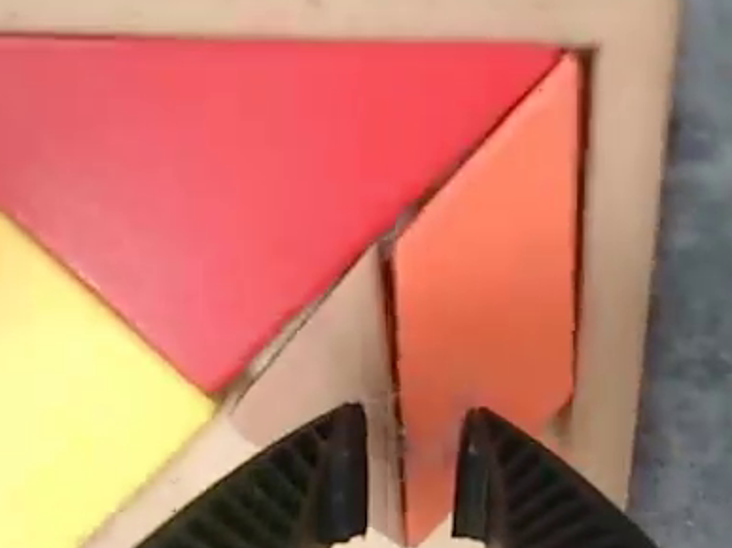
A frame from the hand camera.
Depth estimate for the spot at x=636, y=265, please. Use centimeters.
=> about 12.8 centimeters
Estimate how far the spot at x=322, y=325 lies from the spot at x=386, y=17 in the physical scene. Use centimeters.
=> about 4.7 centimeters
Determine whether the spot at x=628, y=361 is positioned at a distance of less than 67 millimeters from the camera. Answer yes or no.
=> no
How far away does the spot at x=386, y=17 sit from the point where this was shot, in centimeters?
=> about 12.0 centimeters
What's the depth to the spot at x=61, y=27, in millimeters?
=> about 123 millimeters
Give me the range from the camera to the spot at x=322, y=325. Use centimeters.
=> about 13.4 centimeters
